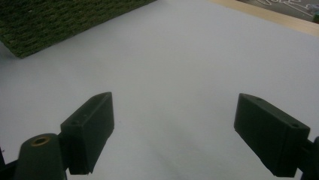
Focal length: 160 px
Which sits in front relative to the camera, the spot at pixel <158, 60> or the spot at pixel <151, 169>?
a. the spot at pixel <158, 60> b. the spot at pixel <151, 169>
b
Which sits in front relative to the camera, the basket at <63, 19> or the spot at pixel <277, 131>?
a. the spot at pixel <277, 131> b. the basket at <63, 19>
a
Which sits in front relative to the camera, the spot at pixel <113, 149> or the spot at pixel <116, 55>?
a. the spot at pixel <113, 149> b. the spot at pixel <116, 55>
a
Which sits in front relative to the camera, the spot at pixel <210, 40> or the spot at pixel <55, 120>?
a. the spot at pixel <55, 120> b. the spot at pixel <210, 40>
a
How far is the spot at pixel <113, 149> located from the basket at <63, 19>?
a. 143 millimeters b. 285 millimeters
b
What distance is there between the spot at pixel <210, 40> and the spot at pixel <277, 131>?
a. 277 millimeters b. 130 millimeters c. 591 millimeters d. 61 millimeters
a
